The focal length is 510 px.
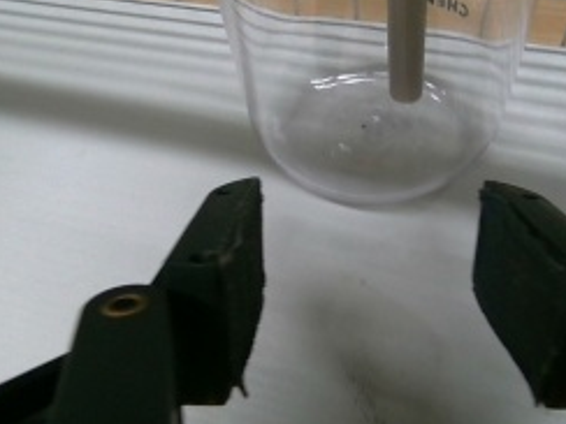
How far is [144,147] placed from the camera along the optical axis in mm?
166

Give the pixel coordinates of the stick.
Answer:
[411, 5]

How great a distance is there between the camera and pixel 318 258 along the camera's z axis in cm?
13.2

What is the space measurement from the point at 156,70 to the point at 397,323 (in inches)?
4.96

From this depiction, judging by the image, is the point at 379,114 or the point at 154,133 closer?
the point at 379,114

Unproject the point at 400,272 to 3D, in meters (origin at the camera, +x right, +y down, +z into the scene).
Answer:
(0.030, 0.015, 0.127)

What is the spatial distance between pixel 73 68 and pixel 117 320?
156mm

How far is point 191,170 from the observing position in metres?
0.157

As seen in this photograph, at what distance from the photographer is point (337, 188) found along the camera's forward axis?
13.5cm

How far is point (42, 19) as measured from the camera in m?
0.217

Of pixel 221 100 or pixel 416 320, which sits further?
pixel 221 100

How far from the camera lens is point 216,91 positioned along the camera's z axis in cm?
17.5

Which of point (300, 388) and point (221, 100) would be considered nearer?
point (300, 388)

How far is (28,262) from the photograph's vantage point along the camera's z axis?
0.148 meters

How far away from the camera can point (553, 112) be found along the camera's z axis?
5.84 inches

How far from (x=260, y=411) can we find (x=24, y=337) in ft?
0.215

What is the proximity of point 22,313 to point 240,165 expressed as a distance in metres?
0.071

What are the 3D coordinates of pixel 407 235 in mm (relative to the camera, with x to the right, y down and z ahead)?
(33, 6, 132)
